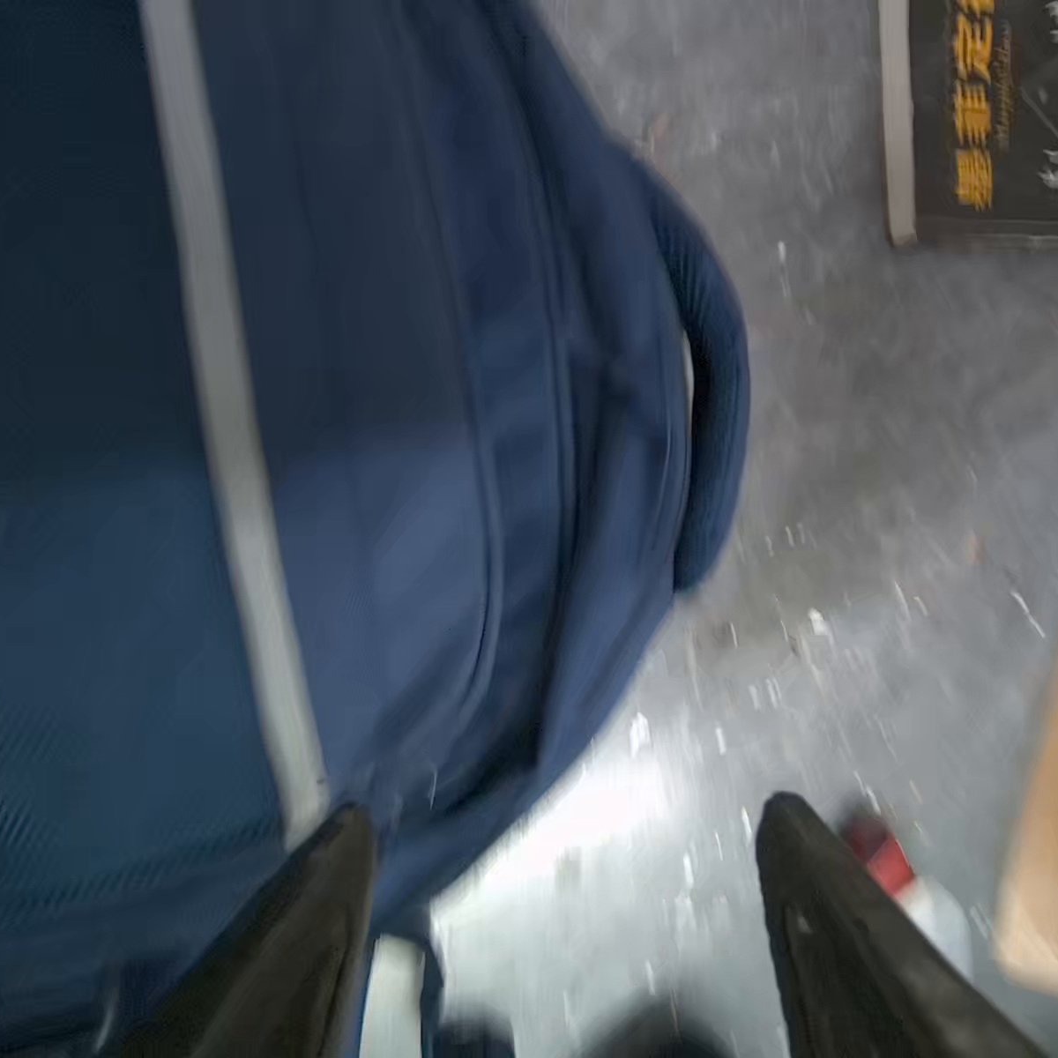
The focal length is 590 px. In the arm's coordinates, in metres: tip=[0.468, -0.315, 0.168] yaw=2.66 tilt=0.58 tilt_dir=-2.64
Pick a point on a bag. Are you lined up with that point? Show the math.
Bag: pixel (232, 482)
Where the gripper would land: (465, 700)
Offset right in the picture: about -0.058 m
Offset up in the picture: about 0.057 m
Picture right, in the arm's axes = (cos(yaw), sin(yaw)) = (cos(2.66), sin(2.66)) = (-0.886, 0.463)
Picture up, in the arm's axes = (-sin(yaw), cos(yaw)) = (-0.463, -0.886)
Move = offset right * picture right + offset up * picture up = -0.058 * (-0.886, 0.463) + 0.057 * (-0.463, -0.886) = (0.025, -0.077) m
Goal = tip + move = (0.468, -0.315) + (0.025, -0.077) = (0.493, -0.392) m
Distance to move = sqrt(0.025^2 + (-0.077)^2) = 0.081 m
Lined up (within 0.02 m)? 0.081 >= 0.02, so no
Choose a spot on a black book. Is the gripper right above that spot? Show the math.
Black book: pixel (1025, 90)
Where the gripper would land: (465, 700)
Offset right in the picture: about 0.322 m
Offset up in the picture: about 0.271 m
Picture right, in the arm's axes = (cos(yaw), sin(yaw)) = (cos(2.66), sin(2.66)) = (-0.886, 0.463)
Picture up, in the arm's axes = (-sin(yaw), cos(yaw)) = (-0.463, -0.886)
Move = offset right * picture right + offset up * picture up = 0.322 * (-0.886, 0.463) + 0.271 * (-0.463, -0.886) = (-0.411, -0.091) m
Goal = tip + move = (0.468, -0.315) + (-0.411, -0.091) = (0.057, -0.406) m
Distance to move = sqrt((-0.411)^2 + (-0.091)^2) = 0.421 m
Lined up (within 0.02 m)? 0.421 >= 0.02, so no
